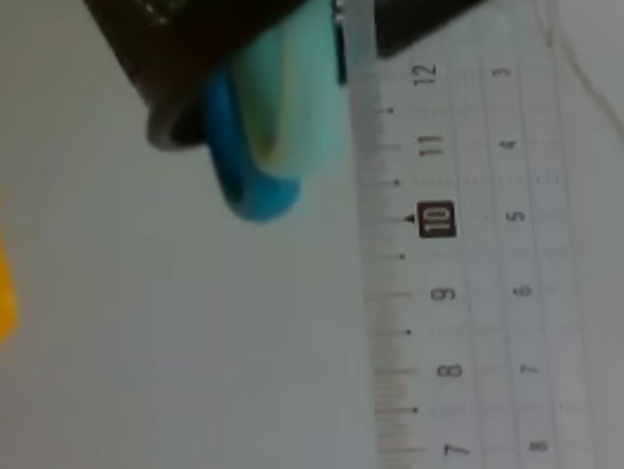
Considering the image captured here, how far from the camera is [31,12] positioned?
0.376 metres

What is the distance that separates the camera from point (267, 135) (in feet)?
0.563

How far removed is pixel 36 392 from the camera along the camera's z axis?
343 millimetres

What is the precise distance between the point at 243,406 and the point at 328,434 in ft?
0.086

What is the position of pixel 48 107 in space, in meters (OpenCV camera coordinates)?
(-0.069, -0.033, 0.369)

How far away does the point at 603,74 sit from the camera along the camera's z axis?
49.4cm

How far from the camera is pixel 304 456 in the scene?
1.241ft

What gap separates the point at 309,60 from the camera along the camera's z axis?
0.168m

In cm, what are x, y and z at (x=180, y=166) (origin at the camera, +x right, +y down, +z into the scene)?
(-3.6, -1.9, 38.6)

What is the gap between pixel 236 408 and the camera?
0.372m

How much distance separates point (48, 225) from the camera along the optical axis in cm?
35.8

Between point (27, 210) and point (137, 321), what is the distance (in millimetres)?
40

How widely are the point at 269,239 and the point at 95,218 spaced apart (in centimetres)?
5.3

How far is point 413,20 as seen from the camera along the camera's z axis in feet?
0.738

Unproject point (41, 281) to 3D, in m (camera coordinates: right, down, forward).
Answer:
(-0.067, 0.012, 0.352)

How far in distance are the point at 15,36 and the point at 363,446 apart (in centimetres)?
14.4
